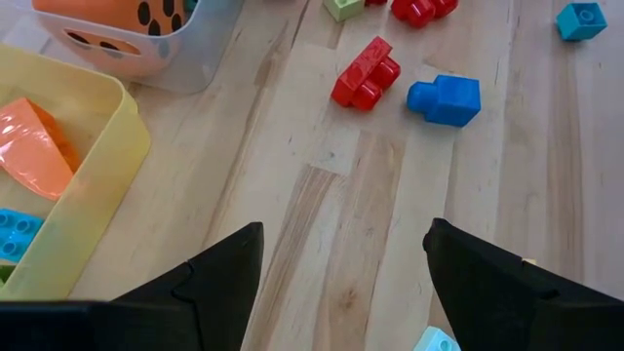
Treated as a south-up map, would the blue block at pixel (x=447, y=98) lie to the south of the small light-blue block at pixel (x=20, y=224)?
yes
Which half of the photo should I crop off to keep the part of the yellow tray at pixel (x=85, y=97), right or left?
right
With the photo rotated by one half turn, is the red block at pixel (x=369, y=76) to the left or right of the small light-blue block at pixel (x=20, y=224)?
left
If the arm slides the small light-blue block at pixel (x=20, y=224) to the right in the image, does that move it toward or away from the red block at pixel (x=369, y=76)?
toward
